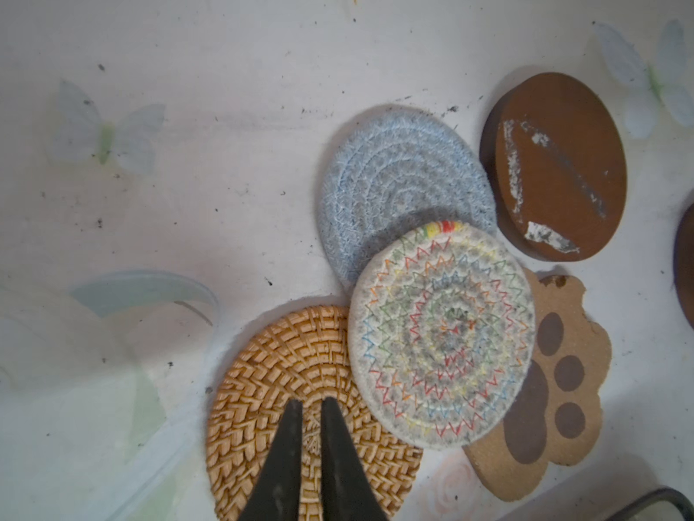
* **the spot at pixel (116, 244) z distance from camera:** 0.110 meters
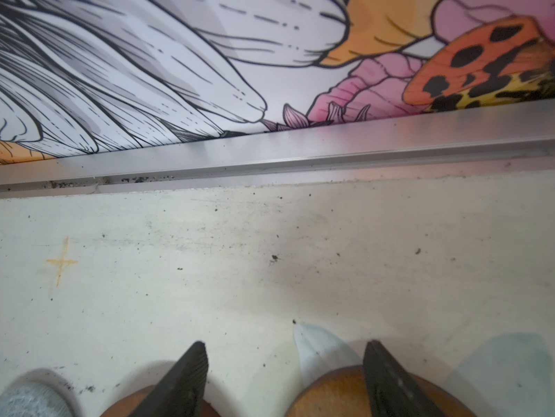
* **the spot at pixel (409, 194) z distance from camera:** 0.119 meters
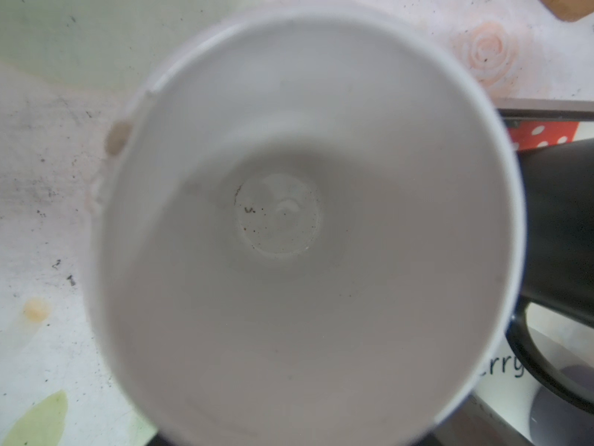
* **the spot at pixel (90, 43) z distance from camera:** 0.128 meters
